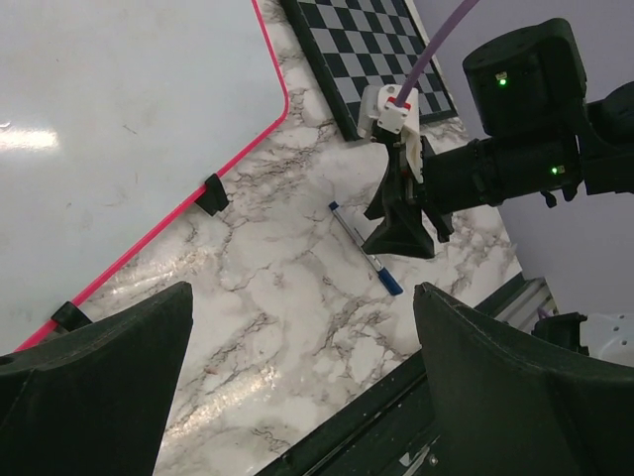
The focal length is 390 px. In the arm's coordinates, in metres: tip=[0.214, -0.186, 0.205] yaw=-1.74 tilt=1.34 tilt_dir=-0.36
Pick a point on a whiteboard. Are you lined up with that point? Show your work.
Whiteboard: at (133, 98)
Spot straight below the gripper: (149, 345)
Offset right in the picture ~ -0.058 m
Offset up in the picture ~ 0.149 m
Picture right, in the arm's axes = (cos(yaw), sin(yaw)) = (cos(-1.74), sin(-1.74)) = (-0.168, -0.986)
Picture up, in the arm's axes = (-sin(yaw), cos(yaw)) = (0.986, -0.168)
Move = offset right * picture right + offset up * picture up = -0.058 * (-0.168, -0.986) + 0.149 * (0.986, -0.168) = (0.157, 0.032) m
Target = tip + move = (0.214, -0.186) + (0.157, 0.032) = (0.371, -0.154) m
Length of the move = sqrt(0.157**2 + 0.032**2) = 0.160 m
Lined up (within 0.02 m)? 0.160 >= 0.02, so no
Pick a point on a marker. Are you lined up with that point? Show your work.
Marker: at (394, 290)
Spot straight below the gripper: (149, 345)
Offset right in the picture ~ 0.273 m
Offset up in the picture ~ 0.088 m
Picture right, in the arm's axes = (cos(yaw), sin(yaw)) = (cos(-1.74), sin(-1.74)) = (-0.168, -0.986)
Picture up, in the arm's axes = (-sin(yaw), cos(yaw)) = (0.986, -0.168)
Move = offset right * picture right + offset up * picture up = 0.273 * (-0.168, -0.986) + 0.088 * (0.986, -0.168) = (0.041, -0.284) m
Target = tip + move = (0.214, -0.186) + (0.041, -0.284) = (0.255, -0.470) m
Length of the move = sqrt(0.041**2 + (-0.284)**2) = 0.287 m
Lined up (within 0.02 m)? 0.287 >= 0.02, so no
